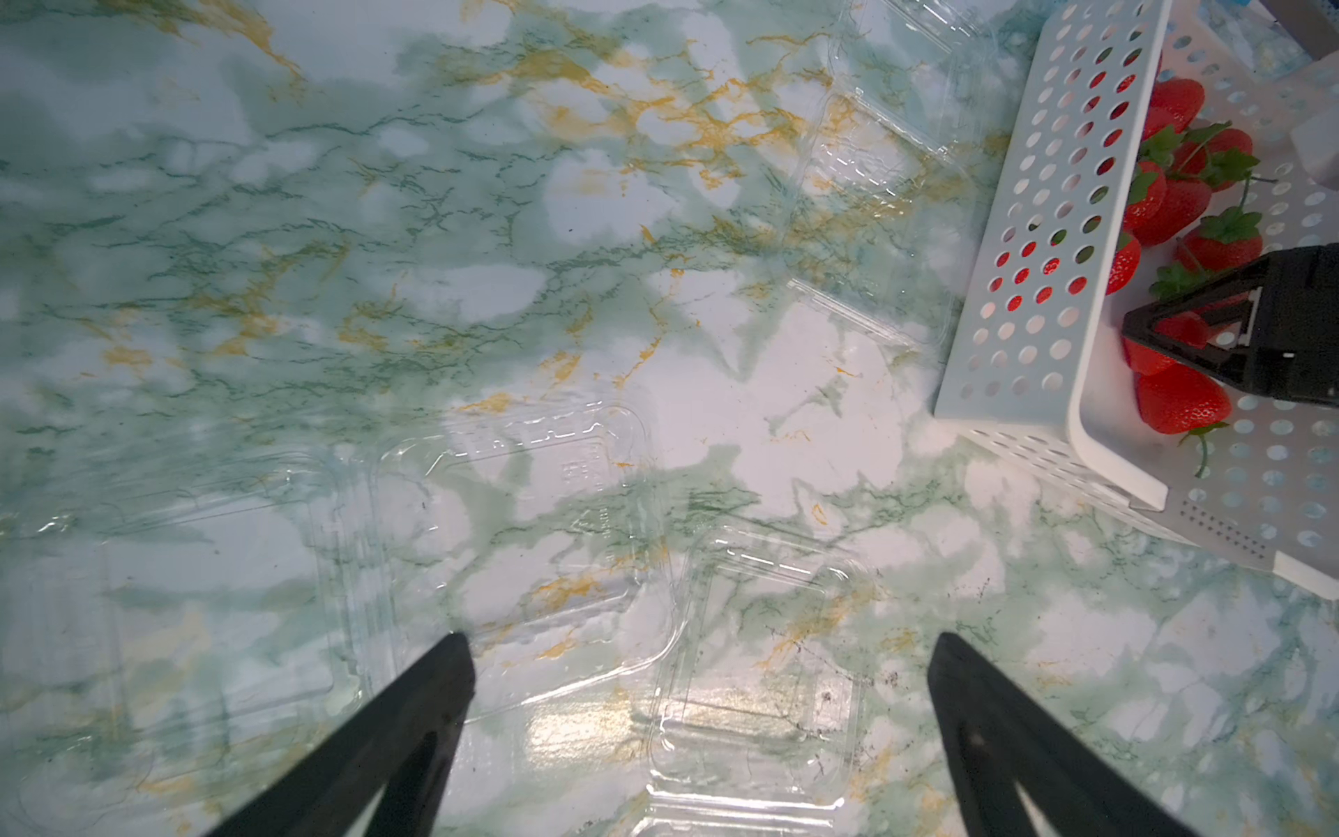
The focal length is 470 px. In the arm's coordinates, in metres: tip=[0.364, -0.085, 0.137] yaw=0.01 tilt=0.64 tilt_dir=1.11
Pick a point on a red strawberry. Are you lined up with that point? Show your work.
Red strawberry: pixel (1188, 196)
Going straight down, the gripper lands at: (605, 539)
Gap right in the picture ≈ 0.354 m
Gap up in the picture ≈ 0.183 m
Picture right, in the arm's axes = (cos(yaw), sin(yaw)) = (cos(0.01), sin(0.01)) = (1.000, 0.010)
Picture up, in the arm's axes = (-sin(yaw), cos(yaw)) = (-0.010, 1.000)
Move = gap right · picture right + gap up · picture up = 0.354 · (1.000, 0.010) + 0.183 · (-0.010, 1.000) = (0.352, 0.187) m
New position = tip + move = (0.364, -0.085) + (0.352, 0.187) = (0.716, 0.102) m
Distance to move = √(0.352² + 0.187²) = 0.399 m
Lined up (within 0.02 m)? 0.399 ≥ 0.02, so no
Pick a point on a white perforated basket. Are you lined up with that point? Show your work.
White perforated basket: pixel (1039, 379)
Going straight down, the gripper lands at: (605, 539)
Gap right in the picture ≈ 0.181 m
Gap up in the picture ≈ 0.066 m
Picture right, in the arm's axes = (cos(yaw), sin(yaw)) = (cos(0.01), sin(0.01)) = (1.000, 0.010)
Picture up, in the arm's axes = (-sin(yaw), cos(yaw)) = (-0.010, 1.000)
Move = gap right · picture right + gap up · picture up = 0.181 · (1.000, 0.010) + 0.066 · (-0.010, 1.000) = (0.180, 0.068) m
New position = tip + move = (0.364, -0.085) + (0.180, 0.068) = (0.544, -0.017) m
Distance to move = √(0.180² + 0.068²) = 0.192 m
Lined up (within 0.02 m)? 0.192 ≥ 0.02, so no
